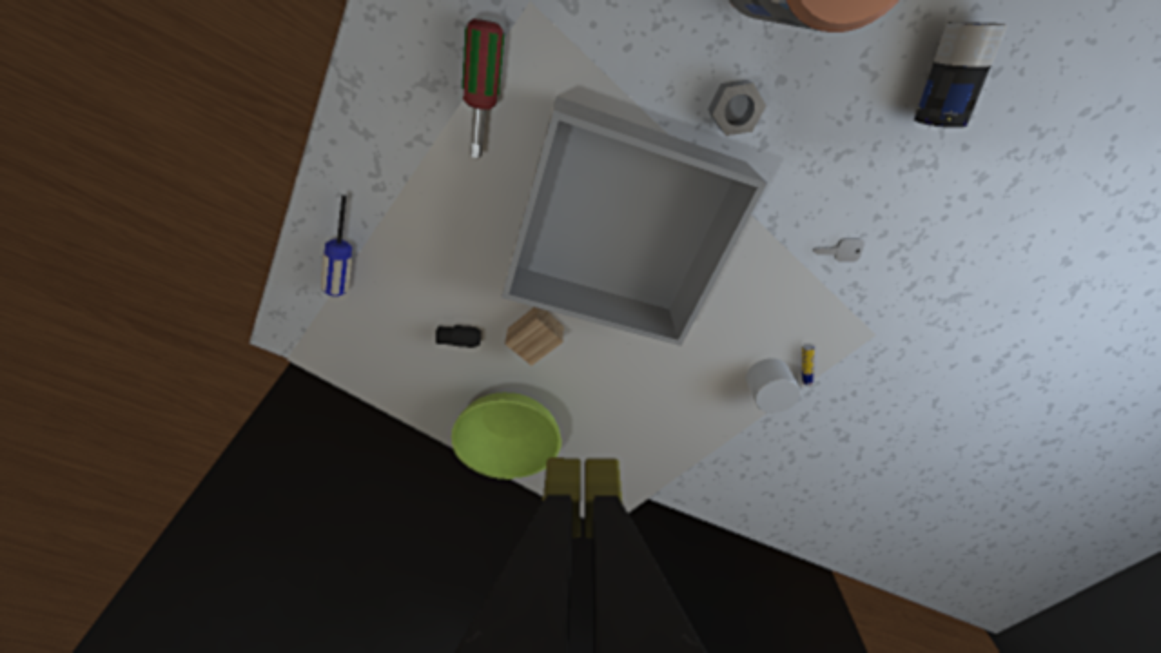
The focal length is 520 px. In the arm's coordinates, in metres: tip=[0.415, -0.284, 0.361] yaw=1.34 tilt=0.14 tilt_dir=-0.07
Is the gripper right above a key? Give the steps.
Key: pixel (844, 249)
Spot straight below the gripper: (577, 163)
Offset right in the picture ≈ 0.224 m
Offset up in the picture ≈ -0.071 m
Picture right, in the arm's axes = (cos(yaw), sin(yaw)) = (cos(1.34), sin(1.34)) = (0.229, 0.973)
Picture up, in the arm's axes = (-sin(yaw), cos(yaw)) = (-0.973, 0.229)
Move = offset right × picture right + offset up × picture up = 0.224 × (0.229, 0.973) + (-0.071) × (-0.973, 0.229) = (0.120, 0.202) m
Goal = tip + move = (0.415, -0.284) + (0.120, 0.202) = (0.535, -0.082) m
Length of the move = √(0.120² + 0.202²) = 0.235 m
Lined up (within 0.02 m)? 0.235 ≥ 0.02, so no
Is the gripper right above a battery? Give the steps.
Battery: pixel (958, 73)
Spot straight below the gripper: (577, 163)
Offset right in the picture ≈ 0.248 m
Offset up in the picture ≈ 0.065 m
Picture right, in the arm's axes = (cos(yaw), sin(yaw)) = (cos(1.34), sin(1.34)) = (0.229, 0.973)
Picture up, in the arm's axes = (-sin(yaw), cos(yaw)) = (-0.973, 0.229)
Move = offset right × picture right + offset up × picture up = 0.248 × (0.229, 0.973) + 0.065 × (-0.973, 0.229) = (-0.006, 0.256) m
Goal = tip + move = (0.415, -0.284) + (-0.006, 0.256) = (0.409, -0.028) m
Length of the move = √((-0.006)² + 0.256²) = 0.256 m
Lined up (within 0.02 m)? 0.256 ≥ 0.02, so no
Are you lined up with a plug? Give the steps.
Plug: pixel (459, 336)
Spot straight below the gripper: (577, 163)
Offset right in the picture ≈ -0.104 m
Offset up in the picture ≈ -0.150 m
Picture right, in the arm's axes = (cos(yaw), sin(yaw)) = (cos(1.34), sin(1.34)) = (0.229, 0.973)
Picture up, in the arm's axes = (-sin(yaw), cos(yaw)) = (-0.973, 0.229)
Move = offset right × picture right + offset up × picture up = -0.104 × (0.229, 0.973) + (-0.150) × (-0.973, 0.229) = (0.122, -0.136) m
Goal = tip + move = (0.415, -0.284) + (0.122, -0.136) = (0.537, -0.420) m
Length of the move = √(0.122² + (-0.136)²) = 0.183 m
Lined up (within 0.02 m)? 0.183 ≥ 0.02, so no
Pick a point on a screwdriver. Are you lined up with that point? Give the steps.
Screwdriver: pixel (481, 75)
Spot straight below the gripper: (577, 163)
Offset right in the picture ≈ -0.062 m
Offset up in the picture ≈ 0.063 m
Picture right, in the arm's axes = (cos(yaw), sin(yaw)) = (cos(1.34), sin(1.34)) = (0.229, 0.973)
Picture up, in the arm's axes = (-sin(yaw), cos(yaw)) = (-0.973, 0.229)
Move = offset right × picture right + offset up × picture up = -0.062 × (0.229, 0.973) + 0.063 × (-0.973, 0.229) = (-0.075, -0.046) m
Goal = tip + move = (0.415, -0.284) + (-0.075, -0.046) = (0.340, -0.330) m
Length of the move = √((-0.075)² + (-0.046)²) = 0.088 m
Lined up (within 0.02 m)? 0.088 ≥ 0.02, so no
